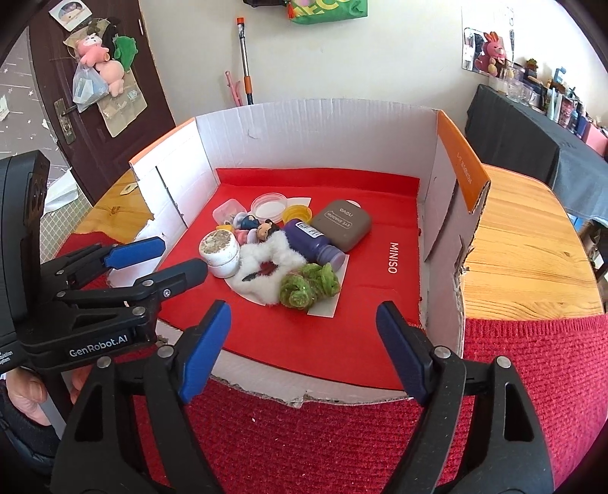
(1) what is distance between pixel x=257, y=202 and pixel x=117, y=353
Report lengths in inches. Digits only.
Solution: 8.3
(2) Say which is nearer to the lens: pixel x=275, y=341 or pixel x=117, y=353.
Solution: pixel x=117, y=353
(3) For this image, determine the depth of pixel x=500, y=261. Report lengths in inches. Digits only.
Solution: 7.0
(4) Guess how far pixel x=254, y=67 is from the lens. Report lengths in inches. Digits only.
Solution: 37.4
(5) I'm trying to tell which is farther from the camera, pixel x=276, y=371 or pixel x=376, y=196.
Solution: pixel x=376, y=196
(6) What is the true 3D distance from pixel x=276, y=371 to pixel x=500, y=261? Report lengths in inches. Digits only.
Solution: 9.3
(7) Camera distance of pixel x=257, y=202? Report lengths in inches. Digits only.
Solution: 10.2
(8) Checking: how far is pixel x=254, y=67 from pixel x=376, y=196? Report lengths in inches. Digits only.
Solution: 45.4
